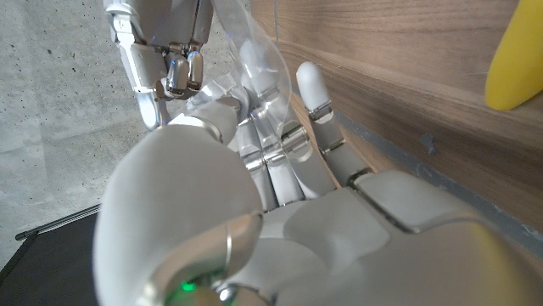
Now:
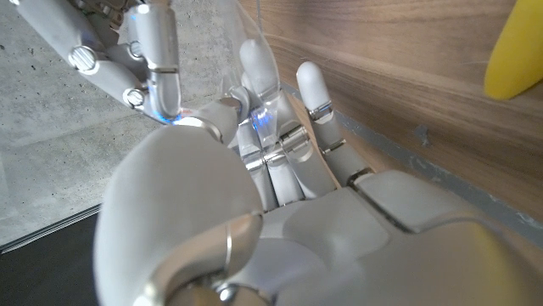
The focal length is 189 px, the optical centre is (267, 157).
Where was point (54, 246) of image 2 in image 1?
[82, 231]
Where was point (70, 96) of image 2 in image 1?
[103, 96]
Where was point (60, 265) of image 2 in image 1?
[86, 248]
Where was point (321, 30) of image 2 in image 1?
[334, 38]
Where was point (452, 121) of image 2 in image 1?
[457, 130]
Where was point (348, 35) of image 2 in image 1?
[358, 43]
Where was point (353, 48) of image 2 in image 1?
[363, 56]
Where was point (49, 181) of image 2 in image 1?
[81, 172]
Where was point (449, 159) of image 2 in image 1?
[454, 167]
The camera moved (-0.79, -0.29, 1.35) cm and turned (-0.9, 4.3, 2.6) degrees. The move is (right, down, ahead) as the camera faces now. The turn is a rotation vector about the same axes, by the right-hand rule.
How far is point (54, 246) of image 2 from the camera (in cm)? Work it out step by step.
In image 1: (82, 231)
Lens distortion: small, but non-square pixels can throw off triangulation
Depth ≈ 55.1 cm
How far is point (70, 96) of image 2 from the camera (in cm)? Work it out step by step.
In image 1: (103, 96)
Lens distortion: small
Corrected for the turn = (103, 96) rotated by (0.9, -4.3, -2.6) degrees = (72, 97)
Shift in x = 72 - 70 = 2 px, too small to triangulate
Depth ≈ 55.7 cm
